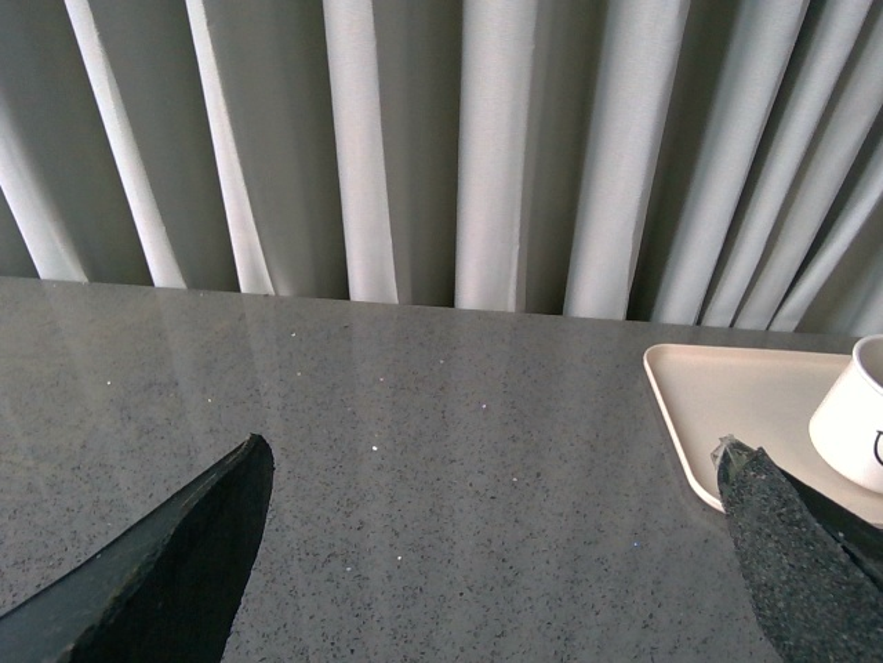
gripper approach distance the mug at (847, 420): 23.3 centimeters
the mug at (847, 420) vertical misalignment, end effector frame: Down 17.7 centimeters
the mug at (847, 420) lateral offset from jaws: Right 28.4 centimeters
